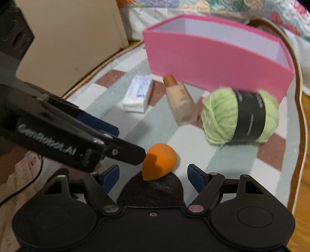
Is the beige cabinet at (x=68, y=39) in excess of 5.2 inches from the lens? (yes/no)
Yes
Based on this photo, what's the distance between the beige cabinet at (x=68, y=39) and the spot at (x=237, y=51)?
38.1 centimeters
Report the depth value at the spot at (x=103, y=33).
34.2 centimeters
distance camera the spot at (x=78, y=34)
28.1 centimeters
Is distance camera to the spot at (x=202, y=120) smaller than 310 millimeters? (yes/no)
Yes
